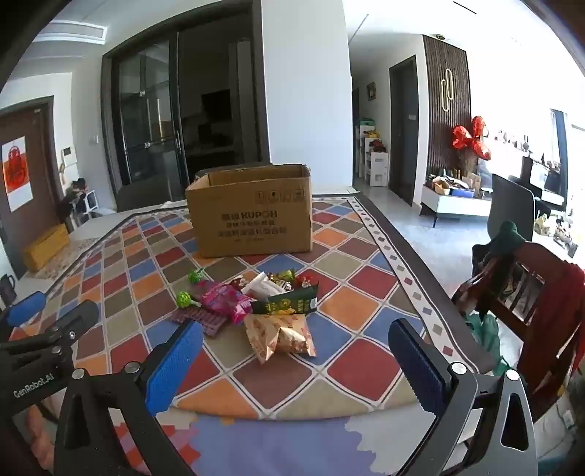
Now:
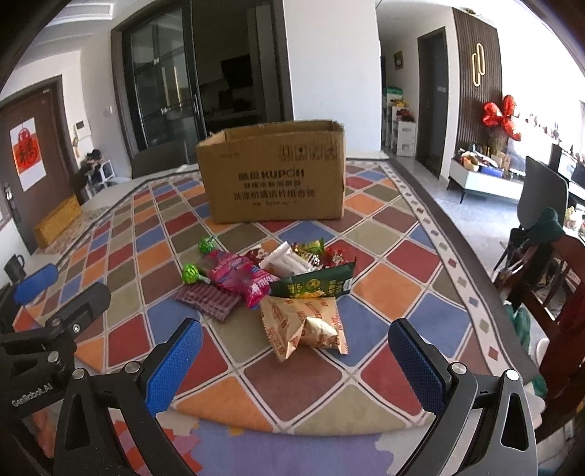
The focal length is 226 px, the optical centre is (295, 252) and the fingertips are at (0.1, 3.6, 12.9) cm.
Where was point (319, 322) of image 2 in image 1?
[291, 330]
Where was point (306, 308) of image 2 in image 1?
[280, 321]
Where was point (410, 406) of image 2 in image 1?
[372, 394]
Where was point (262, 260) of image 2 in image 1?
[243, 287]
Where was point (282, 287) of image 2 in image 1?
[261, 307]
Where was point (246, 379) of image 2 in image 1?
[235, 379]
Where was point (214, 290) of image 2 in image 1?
[204, 312]
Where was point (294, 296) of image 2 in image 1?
[271, 313]
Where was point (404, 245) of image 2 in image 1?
[365, 270]
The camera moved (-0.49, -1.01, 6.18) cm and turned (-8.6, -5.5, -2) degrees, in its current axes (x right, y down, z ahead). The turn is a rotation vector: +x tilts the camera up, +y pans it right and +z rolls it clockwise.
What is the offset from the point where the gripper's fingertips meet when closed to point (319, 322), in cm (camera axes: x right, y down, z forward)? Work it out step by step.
Same point in image 1: (291, 330)
Lens distortion: too large to triangulate
Depth ≈ 18.9 cm
Right of the camera ≈ 2.1 cm
Down from the camera ≈ 6.0 cm
Offset = (right, down, depth) − fingertips = (2.1, 6.0, 18.9) − (0.1, 3.6, 12.9) = (2.0, 2.4, 6.0) cm
Would the fingertips close on that exact spot? no
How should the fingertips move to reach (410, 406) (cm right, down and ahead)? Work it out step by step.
Same point in image 1: (372, 394)
Lens distortion: too large to triangulate
Depth ≈ 13.9 cm
Right of the camera ≈ 9.7 cm
Down from the camera ≈ 13.0 cm
Offset = (right, down, depth) − fingertips = (9.7, 13.0, 13.9) − (0.1, 3.6, 12.9) = (9.6, 9.4, 1.0) cm
Would the fingertips close on that exact spot? no
